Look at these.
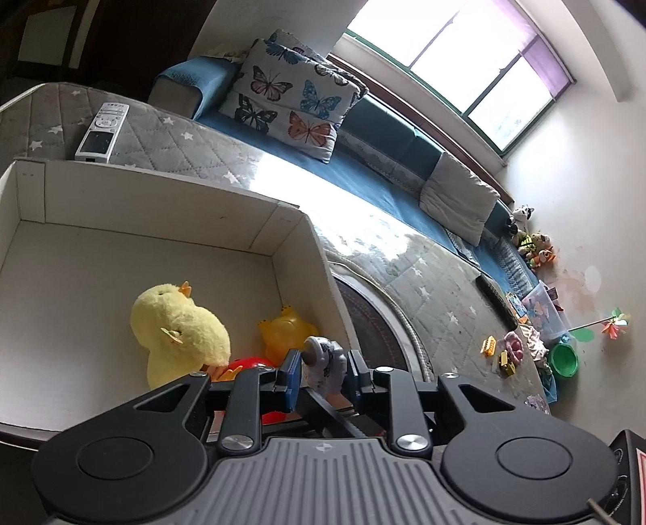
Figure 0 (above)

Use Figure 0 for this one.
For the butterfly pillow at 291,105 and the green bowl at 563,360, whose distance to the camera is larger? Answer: The green bowl
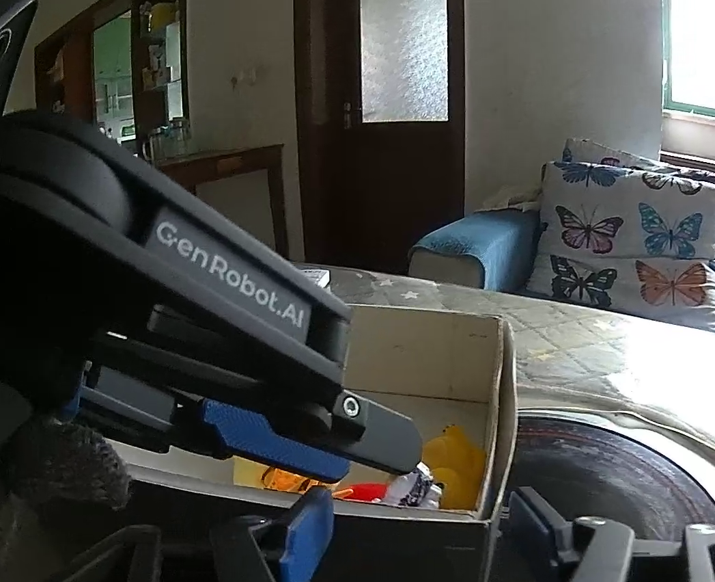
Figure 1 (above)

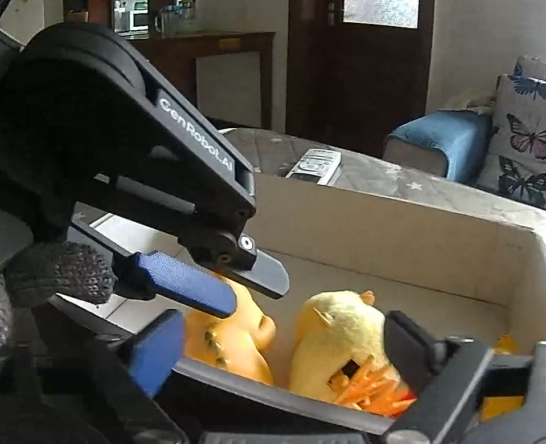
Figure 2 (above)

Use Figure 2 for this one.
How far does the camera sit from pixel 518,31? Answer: 59.2 in
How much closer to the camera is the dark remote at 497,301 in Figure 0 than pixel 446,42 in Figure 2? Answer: 43.4 in
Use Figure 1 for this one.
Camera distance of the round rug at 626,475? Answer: 10.8 in
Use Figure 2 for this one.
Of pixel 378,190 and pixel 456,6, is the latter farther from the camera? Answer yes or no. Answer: Yes
